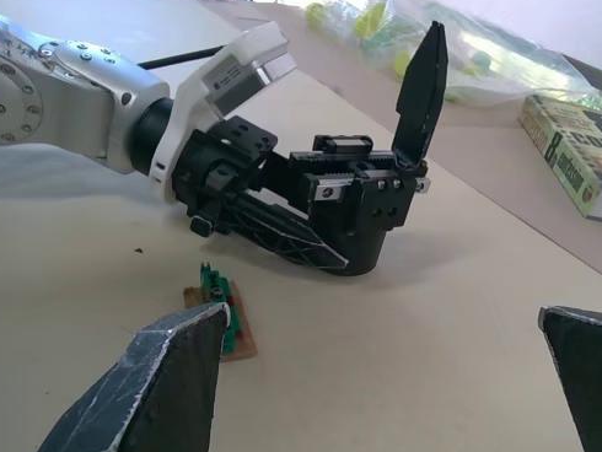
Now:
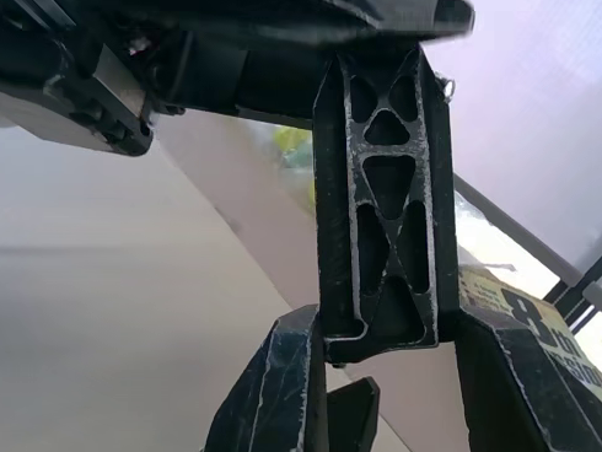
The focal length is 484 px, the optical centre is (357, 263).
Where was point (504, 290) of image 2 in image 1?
[586, 111]
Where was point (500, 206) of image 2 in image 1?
[585, 60]
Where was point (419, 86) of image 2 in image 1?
moved
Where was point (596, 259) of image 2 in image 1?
out of view
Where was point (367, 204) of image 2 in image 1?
moved
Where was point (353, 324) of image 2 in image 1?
moved
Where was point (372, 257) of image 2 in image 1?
moved
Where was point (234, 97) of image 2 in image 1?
moved
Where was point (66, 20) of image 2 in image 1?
moved
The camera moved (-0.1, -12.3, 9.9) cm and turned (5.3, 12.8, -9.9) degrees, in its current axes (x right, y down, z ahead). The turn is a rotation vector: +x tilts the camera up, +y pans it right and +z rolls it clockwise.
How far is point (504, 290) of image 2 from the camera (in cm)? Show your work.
In image 1: (586, 111)
Lens distortion: small
With the camera's turn undone = (586, 111) rotated by (-5.3, -12.8, 9.9) degrees = (478, 197)
Disparity in y = 197 - 290 = -93 px
Pixels from centre = 197 - 263 = -66 px
Depth = (focal length * move down - pixels from centre * move ahead) / disparity = (484 * (-12.3) - (-66) * 9.9) / (-93) = (-5953.2 - (-653.4)) / (-93) = -5299.8 / (-93) = 57.0 cm
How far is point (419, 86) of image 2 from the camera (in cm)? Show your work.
In image 1: it moved, so can't triangulate
Depth ≈ 9.3 cm
